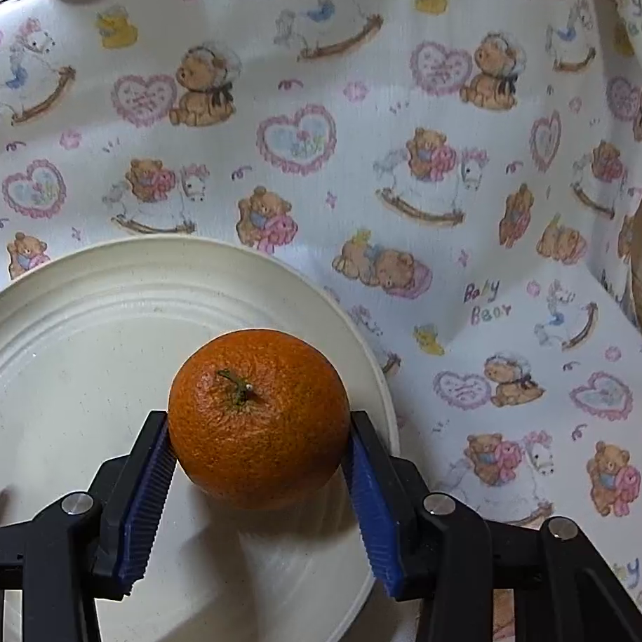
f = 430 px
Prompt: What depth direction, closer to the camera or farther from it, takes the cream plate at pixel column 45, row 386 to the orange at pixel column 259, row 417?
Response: Closer.

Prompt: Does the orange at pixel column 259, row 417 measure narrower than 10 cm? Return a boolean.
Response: True

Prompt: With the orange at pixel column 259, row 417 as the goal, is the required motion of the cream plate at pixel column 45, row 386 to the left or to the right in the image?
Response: Right.

